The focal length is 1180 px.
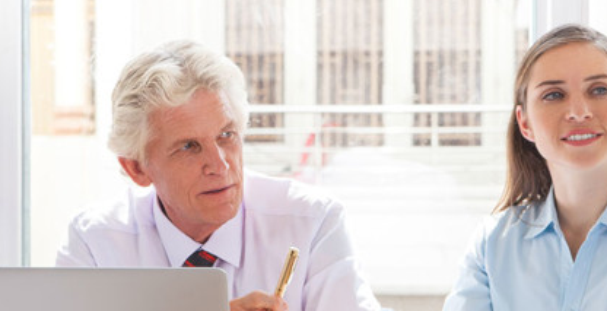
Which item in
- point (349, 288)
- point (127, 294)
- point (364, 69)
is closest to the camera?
point (127, 294)

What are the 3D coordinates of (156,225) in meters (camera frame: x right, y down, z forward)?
(-0.31, 0.15, 2.47)

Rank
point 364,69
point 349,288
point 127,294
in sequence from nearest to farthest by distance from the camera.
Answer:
point 127,294 → point 349,288 → point 364,69

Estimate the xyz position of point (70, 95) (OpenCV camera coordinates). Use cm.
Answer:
(-69, -18, 348)

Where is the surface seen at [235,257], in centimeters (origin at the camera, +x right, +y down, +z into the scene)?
(-14, 21, 242)

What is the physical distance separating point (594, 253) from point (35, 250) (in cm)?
182

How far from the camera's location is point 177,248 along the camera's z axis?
2435 mm

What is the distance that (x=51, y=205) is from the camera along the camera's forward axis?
3.52 metres

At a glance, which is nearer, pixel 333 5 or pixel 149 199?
pixel 149 199

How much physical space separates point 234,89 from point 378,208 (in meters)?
1.13

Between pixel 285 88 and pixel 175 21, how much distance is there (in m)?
0.38

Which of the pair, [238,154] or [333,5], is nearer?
[238,154]

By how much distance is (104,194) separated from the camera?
139 inches

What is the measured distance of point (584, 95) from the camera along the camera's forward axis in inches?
93.8

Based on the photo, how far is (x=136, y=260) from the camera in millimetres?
2441

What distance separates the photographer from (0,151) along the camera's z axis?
3.44m

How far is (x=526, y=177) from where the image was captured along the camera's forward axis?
2544 millimetres

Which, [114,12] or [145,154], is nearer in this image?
[145,154]

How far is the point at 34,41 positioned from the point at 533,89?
1656 mm

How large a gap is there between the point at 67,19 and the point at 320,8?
2.43 ft

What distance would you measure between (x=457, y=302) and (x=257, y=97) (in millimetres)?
1211

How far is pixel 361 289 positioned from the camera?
7.73 ft

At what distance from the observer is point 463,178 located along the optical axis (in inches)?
135
